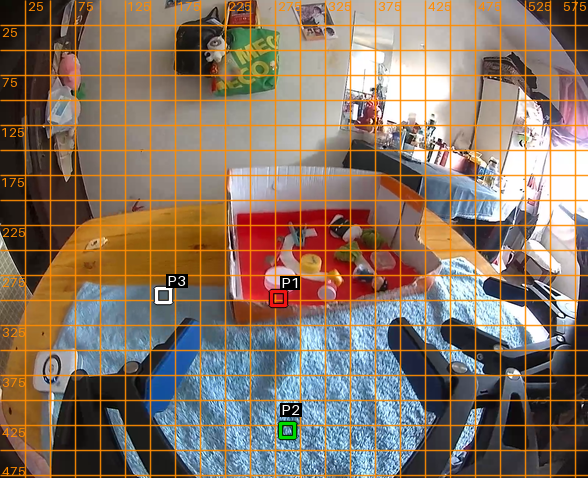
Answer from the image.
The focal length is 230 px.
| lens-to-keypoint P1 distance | 10 in |
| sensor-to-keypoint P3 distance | 10 in |
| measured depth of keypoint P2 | 6 in |
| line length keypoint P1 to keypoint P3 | 6 in |
